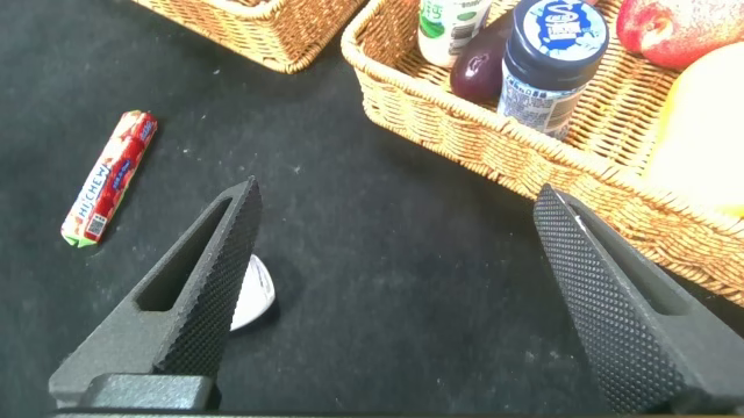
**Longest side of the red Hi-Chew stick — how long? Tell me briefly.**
Maybe 13.3 cm.

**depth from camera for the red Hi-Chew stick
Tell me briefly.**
Close to 32.9 cm.

